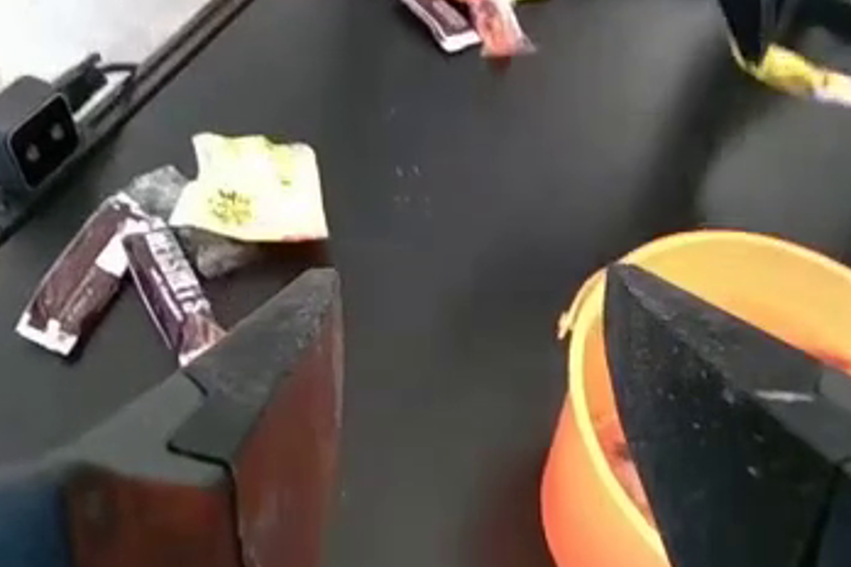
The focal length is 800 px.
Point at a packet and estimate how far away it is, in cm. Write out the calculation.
Pixel: (77, 292)
Endpoints: (40, 346), (134, 206)
Span in the image = sqrt((134 - 40)**2 + (346 - 206)**2) = 169 px
Actual span ~ 8.2 cm
Depth = focal length * actual span / span in the image = 800 * 8.2 / 169 = 38.8 cm
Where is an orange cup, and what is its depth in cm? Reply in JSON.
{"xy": [754, 272], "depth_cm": 31.6}
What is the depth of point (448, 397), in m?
0.375
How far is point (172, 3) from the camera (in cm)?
181.0
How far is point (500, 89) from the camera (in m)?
0.521
